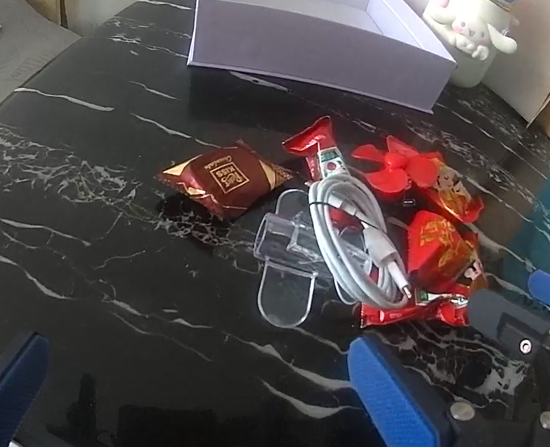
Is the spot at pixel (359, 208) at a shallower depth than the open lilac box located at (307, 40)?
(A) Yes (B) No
A
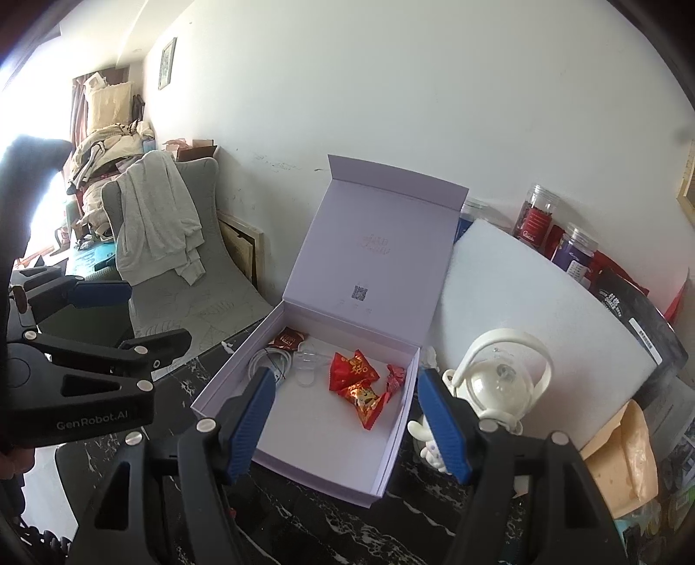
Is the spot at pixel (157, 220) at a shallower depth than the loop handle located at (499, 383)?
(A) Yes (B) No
B
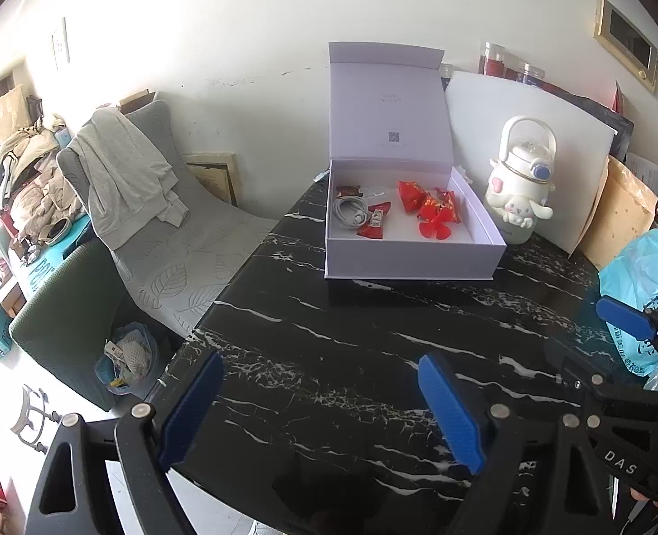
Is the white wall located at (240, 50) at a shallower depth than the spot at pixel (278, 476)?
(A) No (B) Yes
A
